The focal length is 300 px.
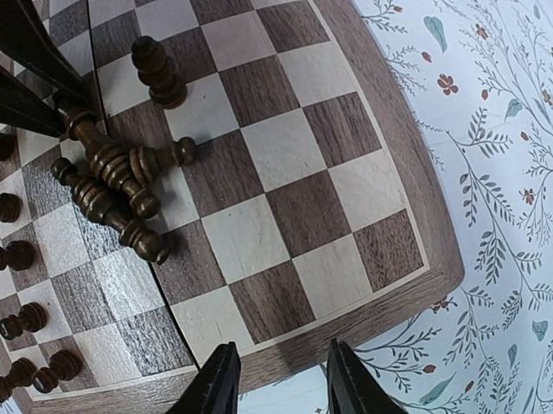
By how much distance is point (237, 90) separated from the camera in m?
0.13

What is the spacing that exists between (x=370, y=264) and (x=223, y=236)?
0.07m

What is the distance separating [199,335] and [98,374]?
6.3 centimetres

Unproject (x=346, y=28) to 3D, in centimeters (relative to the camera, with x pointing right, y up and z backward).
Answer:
(3.6, 9.3, -13.4)

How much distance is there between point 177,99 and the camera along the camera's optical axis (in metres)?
0.12

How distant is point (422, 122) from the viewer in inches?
6.35

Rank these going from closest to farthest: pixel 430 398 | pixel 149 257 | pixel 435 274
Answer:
pixel 149 257 → pixel 435 274 → pixel 430 398

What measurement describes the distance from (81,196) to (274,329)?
101 millimetres

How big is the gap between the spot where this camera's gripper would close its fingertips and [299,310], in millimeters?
32

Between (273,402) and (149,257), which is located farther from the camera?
(273,402)

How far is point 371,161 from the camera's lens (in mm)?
131

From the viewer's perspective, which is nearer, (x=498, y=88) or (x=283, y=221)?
(x=283, y=221)

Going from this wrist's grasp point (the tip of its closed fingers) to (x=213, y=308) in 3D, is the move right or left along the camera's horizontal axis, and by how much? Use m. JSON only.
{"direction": "left", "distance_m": 0.029}

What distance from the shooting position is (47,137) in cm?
11.7

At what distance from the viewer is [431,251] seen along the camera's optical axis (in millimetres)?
132

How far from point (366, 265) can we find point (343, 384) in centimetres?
6.4

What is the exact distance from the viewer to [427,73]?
6.46 inches

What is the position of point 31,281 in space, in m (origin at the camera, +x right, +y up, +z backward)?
(-0.128, -0.040, -0.113)

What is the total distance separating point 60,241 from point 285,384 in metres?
0.14

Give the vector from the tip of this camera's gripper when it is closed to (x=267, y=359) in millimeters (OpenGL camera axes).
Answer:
(-6, -18, -28)

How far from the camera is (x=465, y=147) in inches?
6.45

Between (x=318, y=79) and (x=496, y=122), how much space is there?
0.14 meters

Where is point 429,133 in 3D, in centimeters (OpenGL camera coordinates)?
(9.4, 4.4, -16.2)

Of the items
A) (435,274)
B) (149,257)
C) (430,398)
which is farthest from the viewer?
(430,398)

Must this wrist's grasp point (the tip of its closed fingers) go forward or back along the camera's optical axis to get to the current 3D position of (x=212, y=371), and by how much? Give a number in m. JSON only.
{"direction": "back", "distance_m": 0.020}

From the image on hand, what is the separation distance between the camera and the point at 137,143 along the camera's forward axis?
12.1 cm
